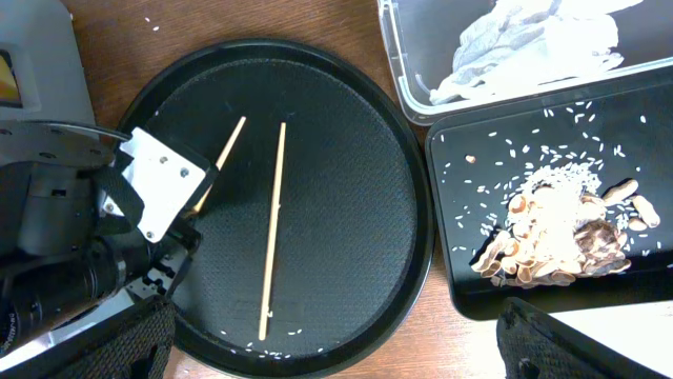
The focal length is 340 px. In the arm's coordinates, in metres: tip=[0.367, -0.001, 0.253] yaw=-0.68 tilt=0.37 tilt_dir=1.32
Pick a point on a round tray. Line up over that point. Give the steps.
Round tray: at (355, 219)
Going straight down, the gripper lands at: (374, 199)
Gap right in the picture ~ -0.019 m
Gap up in the picture ~ -0.021 m
Picture right, in the arm's axes = (cos(yaw), sin(yaw)) = (cos(-0.68), sin(-0.68)) = (0.778, -0.629)
Picture up, in the arm's axes = (-sin(yaw), cos(yaw)) = (0.629, 0.778)
Move = gap right * picture right + gap up * picture up = -0.019 * (0.778, -0.629) + (-0.021) * (0.629, 0.778) = (-0.028, -0.004) m
Target = tip + move = (0.367, -0.001) + (-0.028, -0.004) = (0.339, -0.005) m
Distance to move = sqrt((-0.028)**2 + (-0.004)**2) = 0.028 m
Already lined up (within 0.02 m)? 0.028 >= 0.02, so no
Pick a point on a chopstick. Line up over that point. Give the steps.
Chopstick: at (281, 138)
Going straight down, the gripper lands at: (374, 199)
Gap right in the picture ~ -0.097 m
Gap up in the picture ~ 0.061 m
Picture right, in the arm's axes = (cos(yaw), sin(yaw)) = (cos(-0.68), sin(-0.68)) = (0.778, -0.629)
Picture up, in the arm's axes = (-sin(yaw), cos(yaw)) = (0.629, 0.778)
Move = gap right * picture right + gap up * picture up = -0.097 * (0.778, -0.629) + 0.061 * (0.629, 0.778) = (-0.037, 0.108) m
Target = tip + move = (0.367, -0.001) + (-0.037, 0.108) = (0.330, 0.107) m
Distance to move = sqrt((-0.037)**2 + 0.108**2) = 0.114 m
Already lined up (within 0.02 m)? 0.114 >= 0.02, so no
